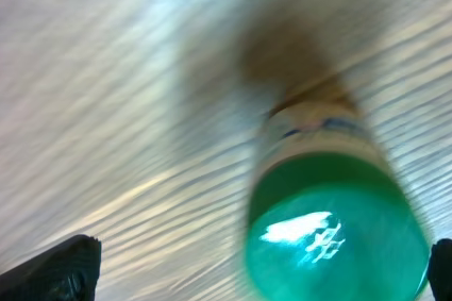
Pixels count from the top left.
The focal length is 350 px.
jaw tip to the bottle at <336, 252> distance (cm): 2.7
